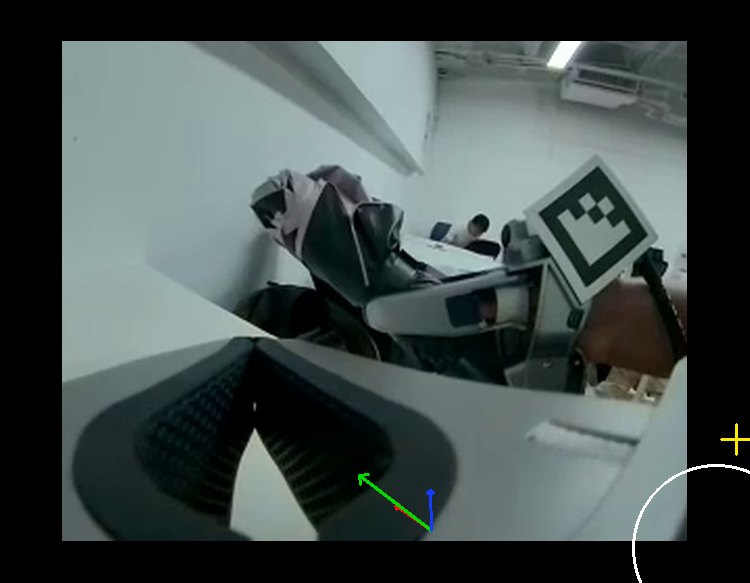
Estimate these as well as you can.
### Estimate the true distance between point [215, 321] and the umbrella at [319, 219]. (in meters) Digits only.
0.390

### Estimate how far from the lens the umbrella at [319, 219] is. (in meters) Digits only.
0.258

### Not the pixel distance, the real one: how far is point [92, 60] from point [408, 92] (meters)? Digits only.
2.381

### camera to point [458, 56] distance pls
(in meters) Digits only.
3.555

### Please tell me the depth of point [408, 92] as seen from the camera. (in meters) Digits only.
2.219

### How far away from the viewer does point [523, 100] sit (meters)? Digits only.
4.057

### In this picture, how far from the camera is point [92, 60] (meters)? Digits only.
0.286

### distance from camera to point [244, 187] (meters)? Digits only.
0.880

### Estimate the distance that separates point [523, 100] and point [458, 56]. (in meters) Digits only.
1.162

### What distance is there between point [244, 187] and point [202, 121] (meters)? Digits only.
0.290

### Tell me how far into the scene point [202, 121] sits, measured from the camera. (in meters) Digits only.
0.607

